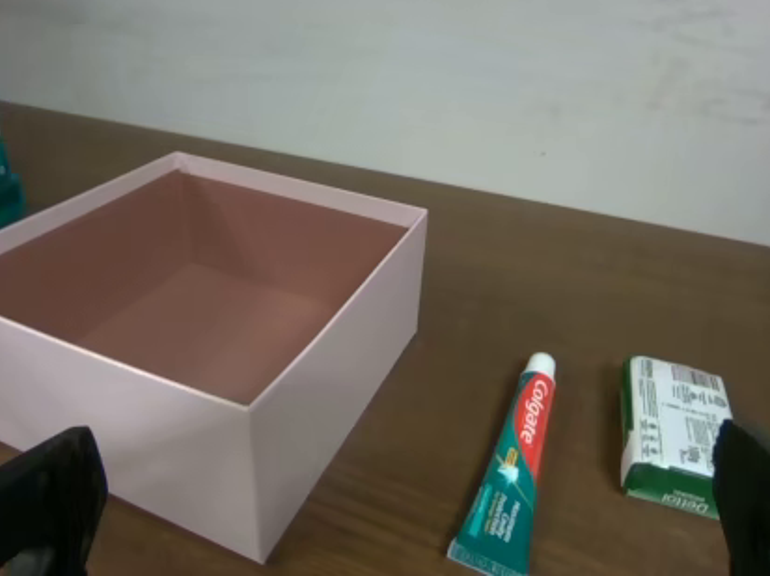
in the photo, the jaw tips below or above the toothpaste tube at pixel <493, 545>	above
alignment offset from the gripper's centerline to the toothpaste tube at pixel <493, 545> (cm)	4 right; 16 down
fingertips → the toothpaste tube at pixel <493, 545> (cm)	20
